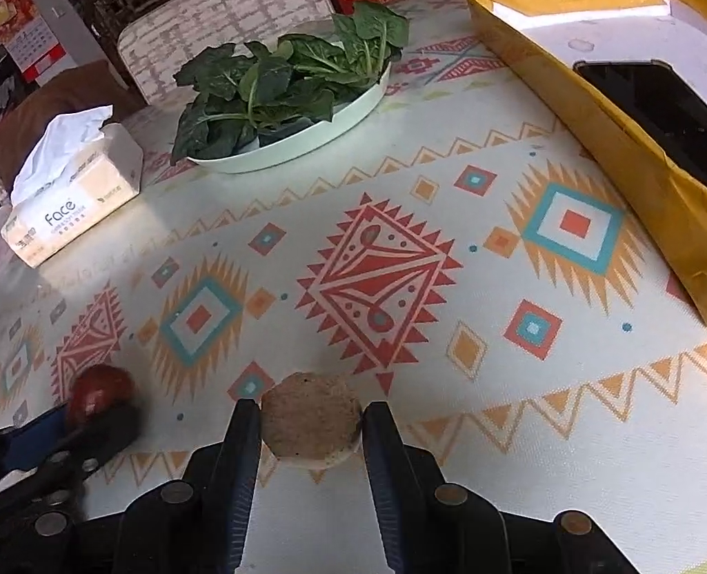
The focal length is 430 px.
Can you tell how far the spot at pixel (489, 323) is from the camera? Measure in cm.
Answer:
approx. 15.4 centimetres
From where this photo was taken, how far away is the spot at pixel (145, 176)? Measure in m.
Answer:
approx. 0.356 metres
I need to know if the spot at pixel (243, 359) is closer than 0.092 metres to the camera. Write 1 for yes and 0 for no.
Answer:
0
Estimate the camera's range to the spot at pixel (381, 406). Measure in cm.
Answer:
approx. 11.4 centimetres
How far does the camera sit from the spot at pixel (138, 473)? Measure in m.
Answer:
approx. 0.157 metres
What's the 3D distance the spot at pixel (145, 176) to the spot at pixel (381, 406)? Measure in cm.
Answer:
approx. 34.5 centimetres
